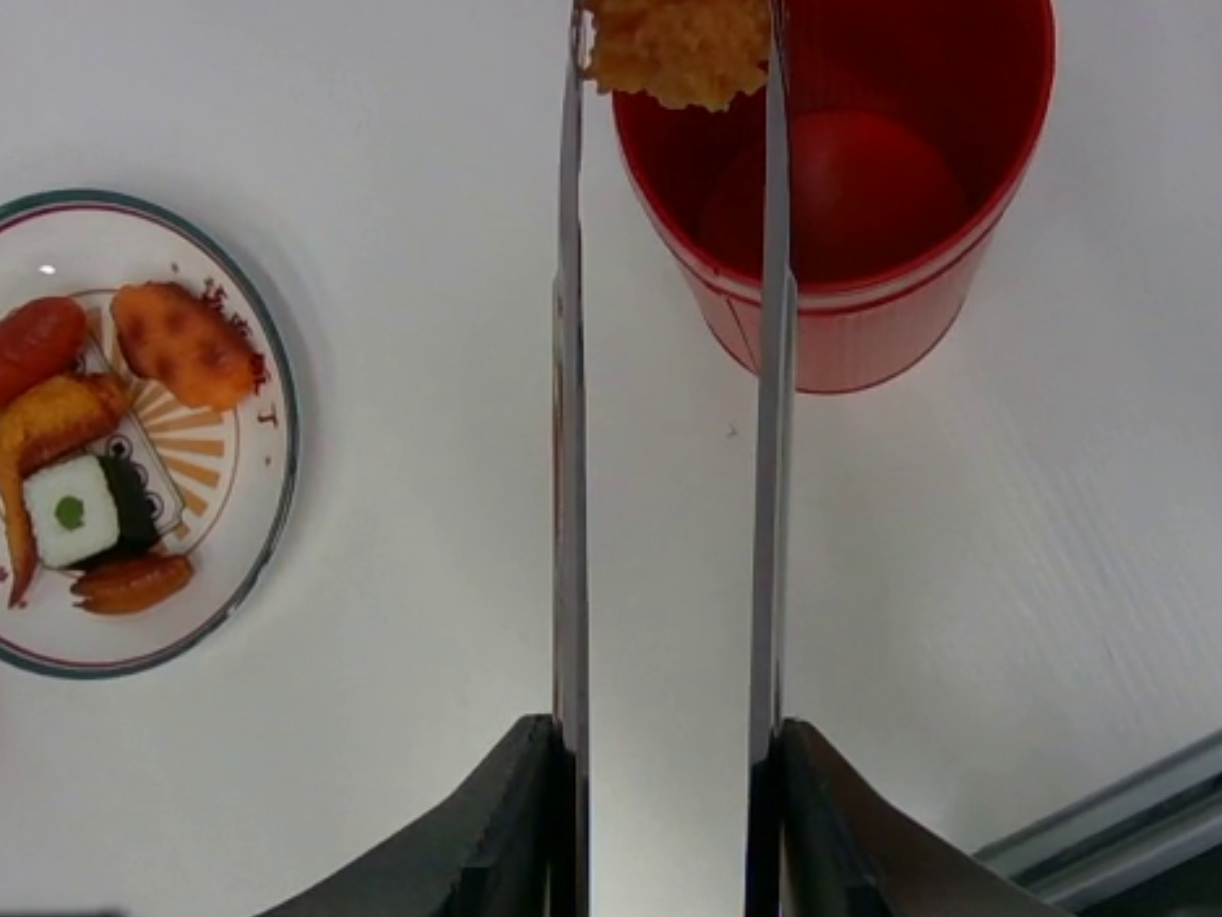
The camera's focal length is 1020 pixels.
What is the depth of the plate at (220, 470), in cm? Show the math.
Physical size ≈ 19.9 cm
Opposite edges: (83, 191), (83, 678)
Size in the image = 678 - 191 = 487 px
Depth = focal length · physical size / size in the image = 1020 · 19.9 / 487 = 41.7 cm
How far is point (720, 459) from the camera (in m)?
0.397
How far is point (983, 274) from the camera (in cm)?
37.7
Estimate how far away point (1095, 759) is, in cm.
38.2
